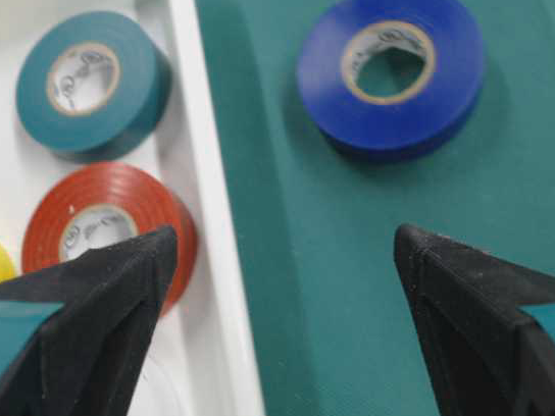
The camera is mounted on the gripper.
How far back from the lens is pixel (256, 342), in centimetres? Answer: about 26.9 centimetres
Report the depth value at pixel (392, 271). (Unit: centimetres) Answer: about 26.4 centimetres
distance from camera to pixel (496, 32), in centimetres? Answer: about 27.9 centimetres
Distance of pixel (250, 58) from the lens, in centimetres? Answer: about 30.7 centimetres
